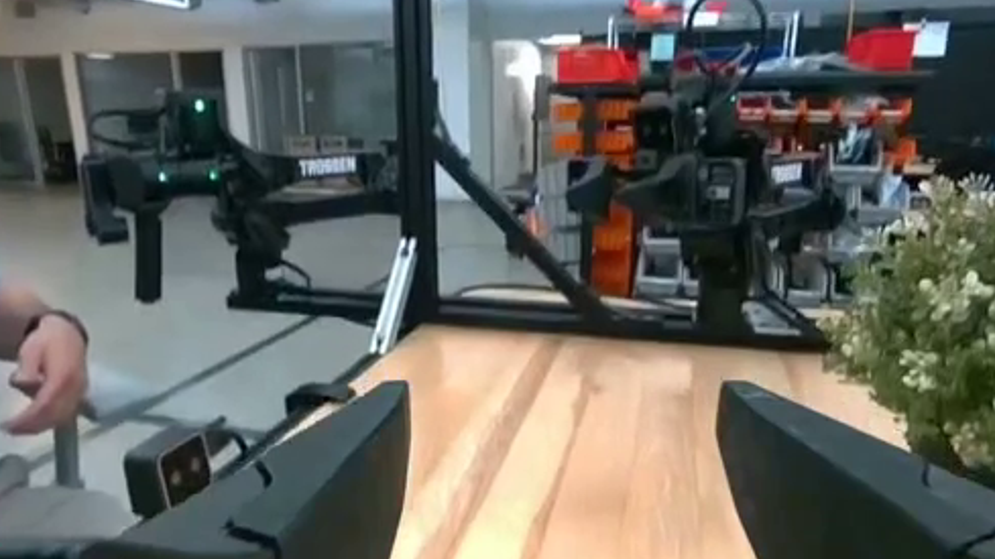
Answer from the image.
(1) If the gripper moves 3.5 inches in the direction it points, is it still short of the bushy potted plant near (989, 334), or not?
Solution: yes
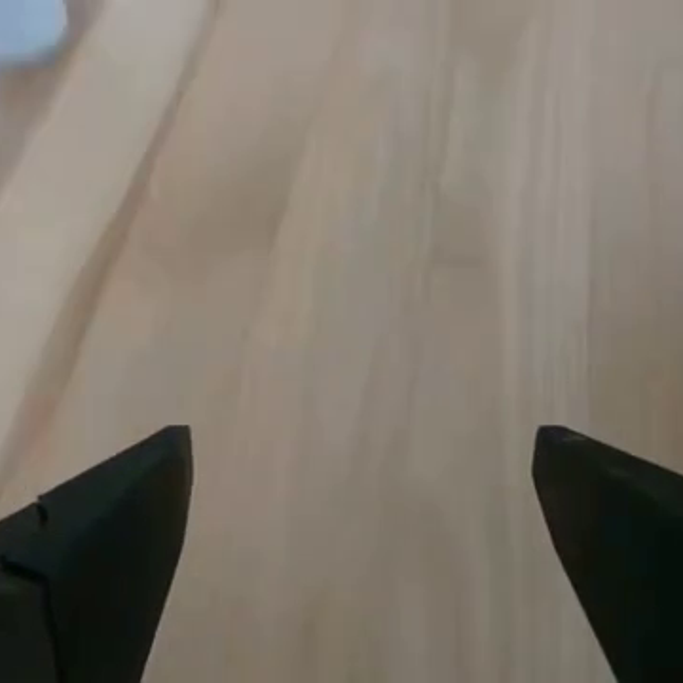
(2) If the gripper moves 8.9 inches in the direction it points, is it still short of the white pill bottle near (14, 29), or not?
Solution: no
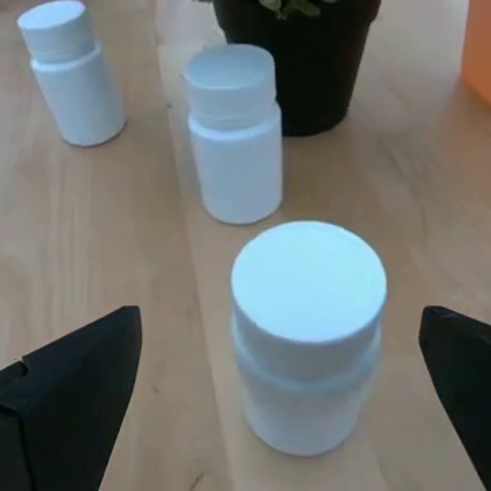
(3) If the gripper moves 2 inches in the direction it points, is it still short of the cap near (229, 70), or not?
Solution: yes
